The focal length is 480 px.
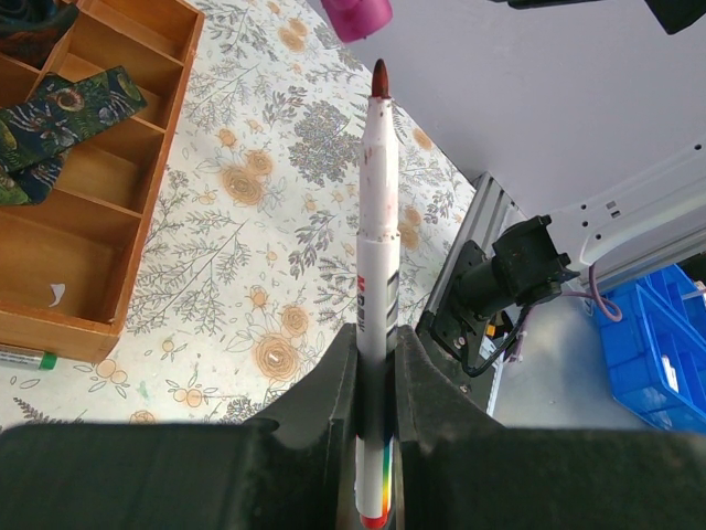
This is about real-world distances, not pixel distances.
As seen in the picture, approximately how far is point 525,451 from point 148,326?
35.7 centimetres

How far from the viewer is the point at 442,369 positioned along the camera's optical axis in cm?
51.7

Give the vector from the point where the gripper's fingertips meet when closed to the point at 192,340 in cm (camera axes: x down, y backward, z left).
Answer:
(3.6, -21.6, 12.8)

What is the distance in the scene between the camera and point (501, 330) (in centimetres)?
62.7

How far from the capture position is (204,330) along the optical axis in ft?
1.23

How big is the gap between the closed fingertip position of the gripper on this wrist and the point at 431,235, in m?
0.49

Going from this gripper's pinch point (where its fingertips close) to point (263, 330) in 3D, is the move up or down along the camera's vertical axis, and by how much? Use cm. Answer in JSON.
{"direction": "down", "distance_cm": 3.4}

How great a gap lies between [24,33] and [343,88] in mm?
408

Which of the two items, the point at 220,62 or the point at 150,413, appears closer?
the point at 150,413

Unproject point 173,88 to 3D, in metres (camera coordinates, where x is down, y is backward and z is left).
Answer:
(-0.155, -0.427, 0.157)

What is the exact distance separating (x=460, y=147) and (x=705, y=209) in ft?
1.33

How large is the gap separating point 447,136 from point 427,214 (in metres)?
0.23

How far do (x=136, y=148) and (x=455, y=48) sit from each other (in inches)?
20.84

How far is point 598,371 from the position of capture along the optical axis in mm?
750

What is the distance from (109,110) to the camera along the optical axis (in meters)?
0.34

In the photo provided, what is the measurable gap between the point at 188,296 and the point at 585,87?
63.7 cm

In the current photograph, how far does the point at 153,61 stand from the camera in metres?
0.42

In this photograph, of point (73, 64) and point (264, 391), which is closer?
point (264, 391)

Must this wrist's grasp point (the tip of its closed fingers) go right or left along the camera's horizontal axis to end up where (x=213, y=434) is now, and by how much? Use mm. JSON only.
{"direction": "left", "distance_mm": 17}

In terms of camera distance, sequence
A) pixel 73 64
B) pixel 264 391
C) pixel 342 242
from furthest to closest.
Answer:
pixel 342 242, pixel 73 64, pixel 264 391

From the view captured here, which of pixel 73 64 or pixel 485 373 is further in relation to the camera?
pixel 485 373

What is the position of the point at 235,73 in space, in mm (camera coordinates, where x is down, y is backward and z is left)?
(-213, -538, 130)

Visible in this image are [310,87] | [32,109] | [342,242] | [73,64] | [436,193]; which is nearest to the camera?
[32,109]

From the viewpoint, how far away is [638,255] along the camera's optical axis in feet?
2.63

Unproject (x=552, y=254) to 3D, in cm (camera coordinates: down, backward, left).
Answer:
(-1.1, -48.8, -21.1)

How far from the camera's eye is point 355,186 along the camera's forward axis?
0.58 meters

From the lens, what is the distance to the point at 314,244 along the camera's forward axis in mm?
490
